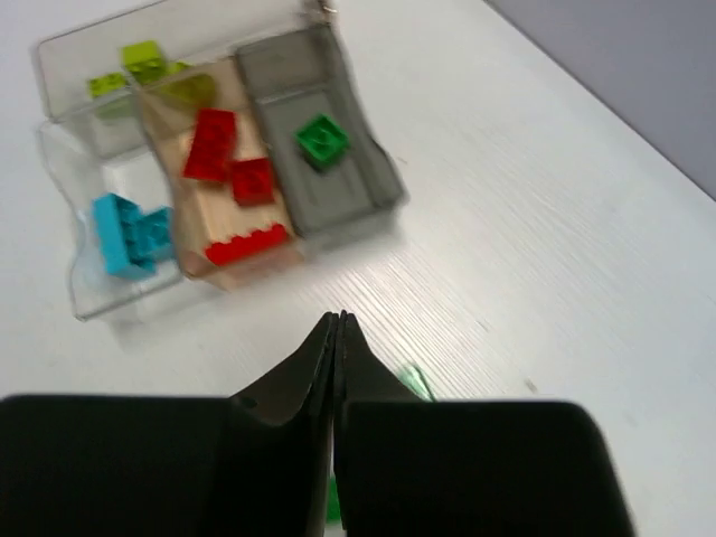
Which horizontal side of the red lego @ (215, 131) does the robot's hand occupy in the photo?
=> right
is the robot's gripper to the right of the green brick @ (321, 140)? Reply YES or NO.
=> YES
